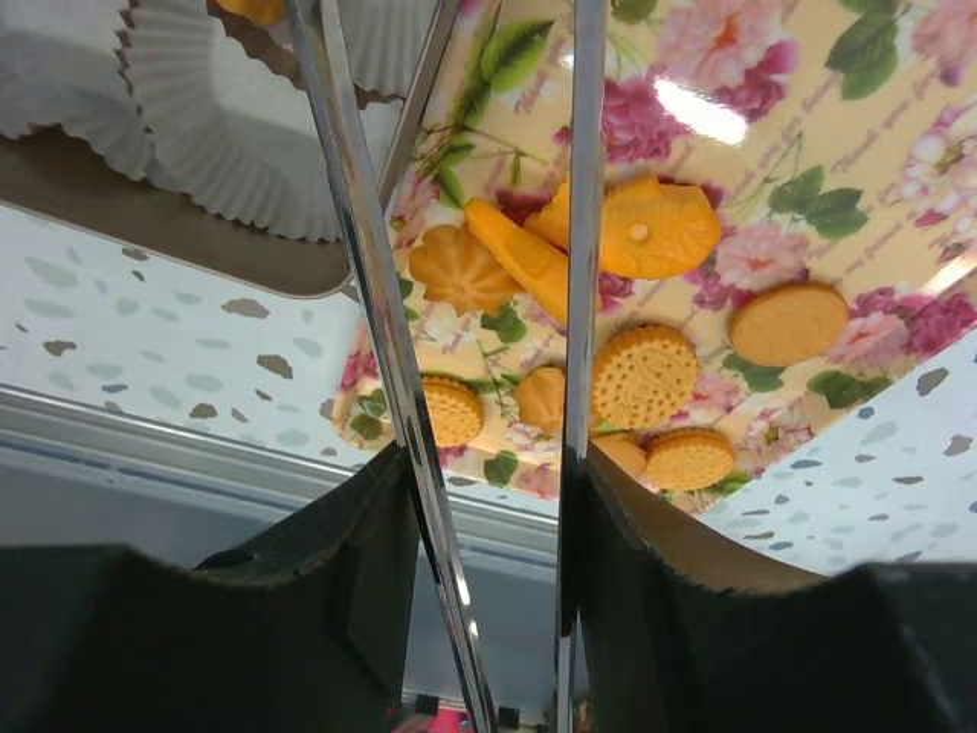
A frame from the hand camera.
[request] How far ahead of the fingertips, in the direction they point, is the floral tray at pixel (819, 115) (cm)? Answer in JSON.
[reply] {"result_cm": 9.4}
[request] From the tips of the fingers, how far is it to the large round orange cookie at pixel (788, 324) (cm)? Answer in JSON.
[reply] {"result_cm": 14.8}
[request] What lateral offset separates the floral tray at pixel (819, 115) from the gripper's fingertips (cm)? Answer in JSON. Positive means left.
[reply] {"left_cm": -9.7}
